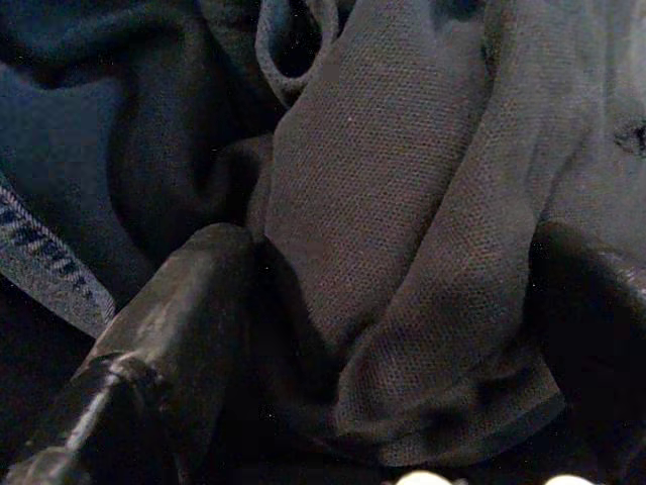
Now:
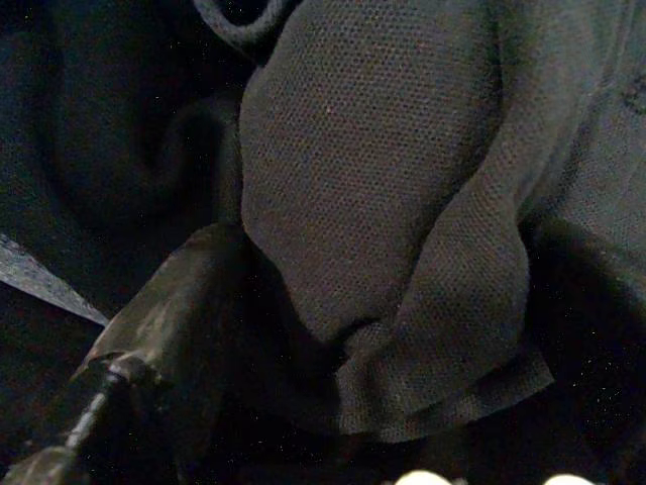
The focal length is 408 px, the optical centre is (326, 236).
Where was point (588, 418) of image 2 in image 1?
on the gripper
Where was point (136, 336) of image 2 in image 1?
on the gripper
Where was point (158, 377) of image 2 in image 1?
on the gripper
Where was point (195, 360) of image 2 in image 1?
on the gripper
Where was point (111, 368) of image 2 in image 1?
on the gripper
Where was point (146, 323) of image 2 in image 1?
on the gripper
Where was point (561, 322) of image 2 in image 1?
on the gripper
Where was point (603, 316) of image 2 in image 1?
on the gripper
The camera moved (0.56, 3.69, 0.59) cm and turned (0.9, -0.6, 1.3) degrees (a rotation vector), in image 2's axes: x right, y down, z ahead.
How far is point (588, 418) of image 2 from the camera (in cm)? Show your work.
Match in image 1: it moves with the camera, so can't triangulate
Depth by eye: about 7.0 cm
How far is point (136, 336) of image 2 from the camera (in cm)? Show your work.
Match in image 1: it moves with the camera, so can't triangulate
Depth by eye: about 5.8 cm
